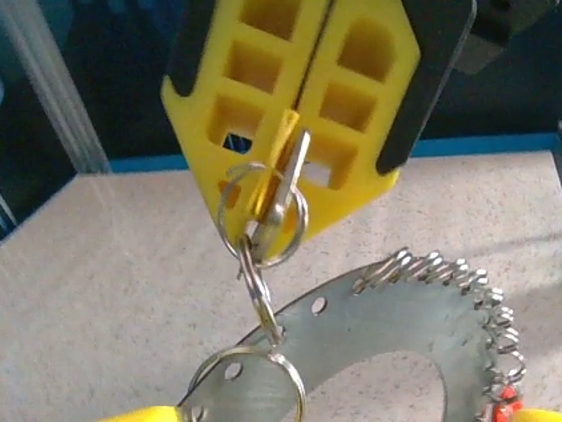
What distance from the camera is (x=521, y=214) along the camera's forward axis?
0.521m

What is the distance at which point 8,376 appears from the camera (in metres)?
0.498

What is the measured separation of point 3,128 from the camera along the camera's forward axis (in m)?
0.772

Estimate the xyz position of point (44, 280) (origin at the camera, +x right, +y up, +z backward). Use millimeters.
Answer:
(-271, -81, -625)

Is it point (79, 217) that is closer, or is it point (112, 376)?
point (112, 376)

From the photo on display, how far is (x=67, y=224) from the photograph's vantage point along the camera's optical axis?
72.9 cm

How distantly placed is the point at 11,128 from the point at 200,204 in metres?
0.312

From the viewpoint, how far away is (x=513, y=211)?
53.1cm

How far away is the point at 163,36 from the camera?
76.2 cm

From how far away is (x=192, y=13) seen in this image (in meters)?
0.104

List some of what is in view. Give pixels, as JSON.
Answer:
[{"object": "keyring", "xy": [298, 410]}]

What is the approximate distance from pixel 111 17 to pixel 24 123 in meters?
0.202

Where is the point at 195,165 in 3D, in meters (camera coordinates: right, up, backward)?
(-0.018, 0.009, -0.112)

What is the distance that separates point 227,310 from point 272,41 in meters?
0.423

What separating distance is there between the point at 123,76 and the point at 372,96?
0.774 meters

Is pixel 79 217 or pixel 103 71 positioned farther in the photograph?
pixel 103 71

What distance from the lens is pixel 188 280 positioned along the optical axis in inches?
22.06

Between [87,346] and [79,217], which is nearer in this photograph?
[87,346]
